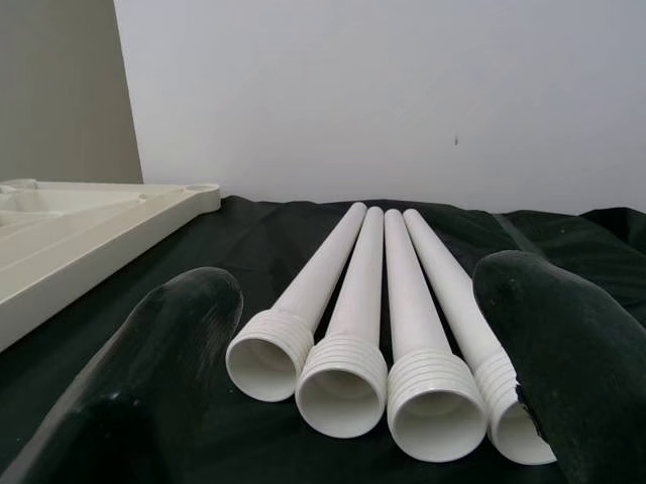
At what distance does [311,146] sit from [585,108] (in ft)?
1.26

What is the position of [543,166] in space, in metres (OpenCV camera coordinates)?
(0.315, -0.093, 0.578)

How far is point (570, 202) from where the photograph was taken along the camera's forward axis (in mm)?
583

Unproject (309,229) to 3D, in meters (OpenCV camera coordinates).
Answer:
(-0.016, -0.005, 0.523)

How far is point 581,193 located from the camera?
57.8 centimetres

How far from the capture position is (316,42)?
592 millimetres

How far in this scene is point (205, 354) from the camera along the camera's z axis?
0.250 ft

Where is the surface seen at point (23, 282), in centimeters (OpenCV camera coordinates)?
(-23.2, 3.9, 31.9)

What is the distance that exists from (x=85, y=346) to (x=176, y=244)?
22.5 cm

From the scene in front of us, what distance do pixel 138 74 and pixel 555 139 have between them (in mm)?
642

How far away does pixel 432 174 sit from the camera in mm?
613

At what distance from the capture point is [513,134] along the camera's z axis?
0.57 meters

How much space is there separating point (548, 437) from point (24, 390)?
0.26 metres

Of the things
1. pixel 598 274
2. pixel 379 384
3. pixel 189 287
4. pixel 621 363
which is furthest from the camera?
pixel 598 274

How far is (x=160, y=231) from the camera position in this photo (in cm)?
49.1

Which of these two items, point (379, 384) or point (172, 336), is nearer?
point (172, 336)

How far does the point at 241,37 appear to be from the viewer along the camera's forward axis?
24.05 inches

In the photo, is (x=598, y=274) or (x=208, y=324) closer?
(x=208, y=324)

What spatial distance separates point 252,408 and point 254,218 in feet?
1.22

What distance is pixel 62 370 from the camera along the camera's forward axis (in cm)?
24.6

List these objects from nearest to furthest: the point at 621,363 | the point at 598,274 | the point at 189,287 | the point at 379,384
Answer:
the point at 621,363 → the point at 189,287 → the point at 379,384 → the point at 598,274

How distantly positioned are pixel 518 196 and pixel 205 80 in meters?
0.51

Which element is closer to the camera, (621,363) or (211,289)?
(621,363)
